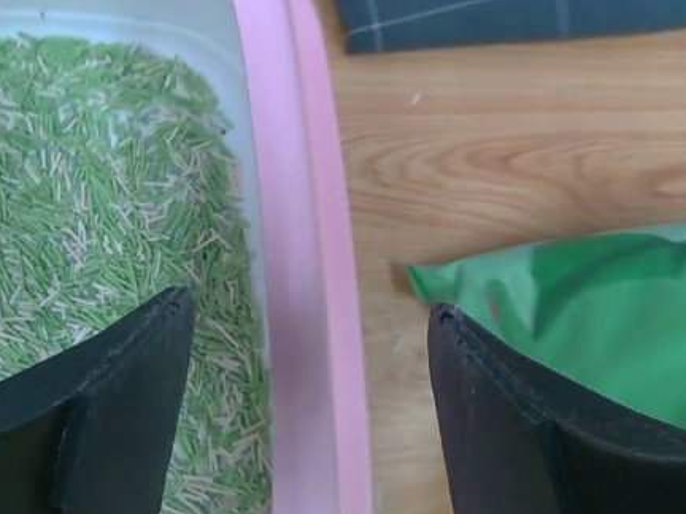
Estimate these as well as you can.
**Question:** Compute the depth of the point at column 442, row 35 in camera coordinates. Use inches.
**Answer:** 12.3 in.

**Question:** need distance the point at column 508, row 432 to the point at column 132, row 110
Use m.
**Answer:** 0.253 m.

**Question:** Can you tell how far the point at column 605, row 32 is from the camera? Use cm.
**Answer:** 33.5 cm.

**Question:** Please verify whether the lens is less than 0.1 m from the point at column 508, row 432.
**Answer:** Yes.

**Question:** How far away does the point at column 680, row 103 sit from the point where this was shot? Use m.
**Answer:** 0.347 m.

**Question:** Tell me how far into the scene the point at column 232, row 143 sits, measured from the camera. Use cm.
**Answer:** 29.4 cm.

